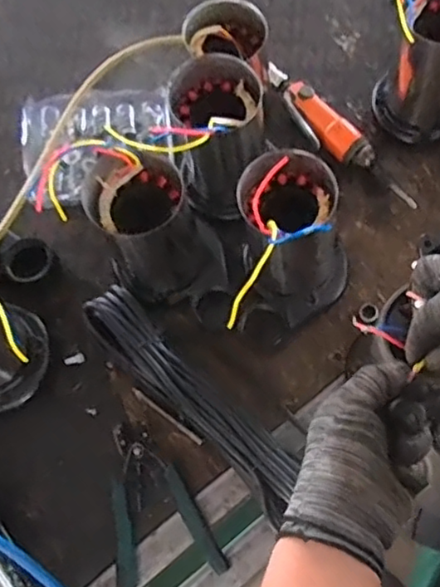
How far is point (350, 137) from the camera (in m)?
0.741
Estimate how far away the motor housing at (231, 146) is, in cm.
66.8
